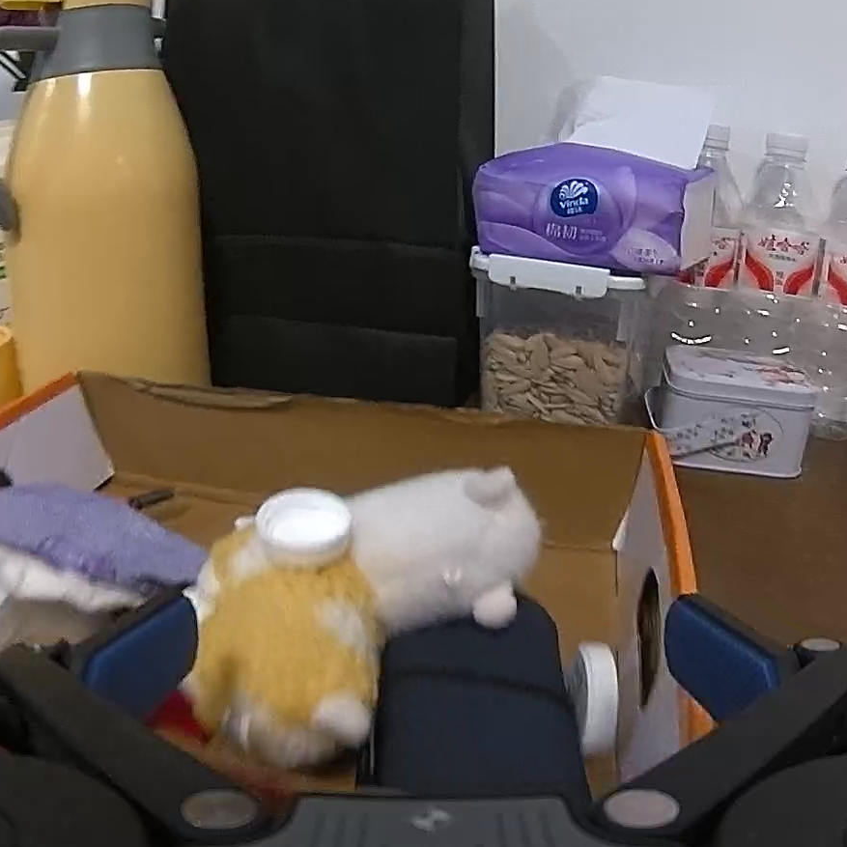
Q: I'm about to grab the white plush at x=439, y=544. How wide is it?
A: 63 millimeters
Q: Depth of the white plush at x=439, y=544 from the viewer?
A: 232 millimeters
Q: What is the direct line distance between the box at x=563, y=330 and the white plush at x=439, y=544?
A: 253 millimeters
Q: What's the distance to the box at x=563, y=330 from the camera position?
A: 450 millimeters
